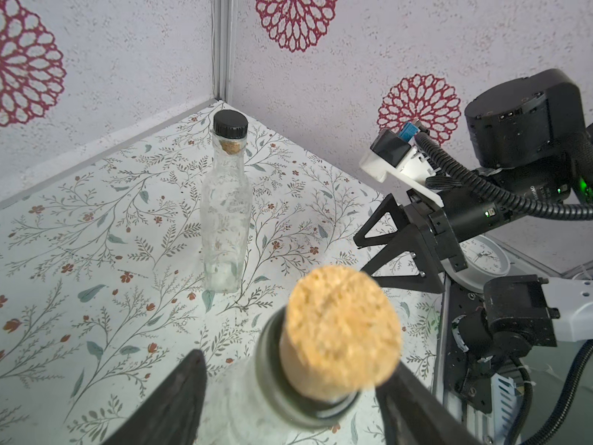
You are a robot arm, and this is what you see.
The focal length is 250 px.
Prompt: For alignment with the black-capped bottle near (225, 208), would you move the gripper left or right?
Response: Left

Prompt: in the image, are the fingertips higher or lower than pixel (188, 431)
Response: Higher

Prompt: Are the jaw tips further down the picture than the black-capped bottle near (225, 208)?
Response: Yes

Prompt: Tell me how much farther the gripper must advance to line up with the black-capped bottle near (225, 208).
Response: Approx. 0.170 m

